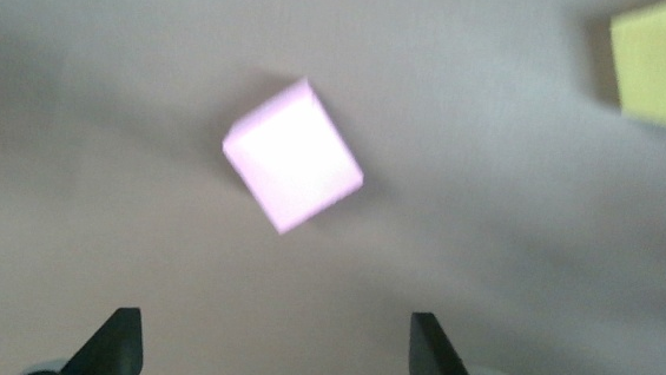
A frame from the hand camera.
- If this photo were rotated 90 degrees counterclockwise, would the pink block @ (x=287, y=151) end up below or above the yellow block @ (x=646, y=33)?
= below
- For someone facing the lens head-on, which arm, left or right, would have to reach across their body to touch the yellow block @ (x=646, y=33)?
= right
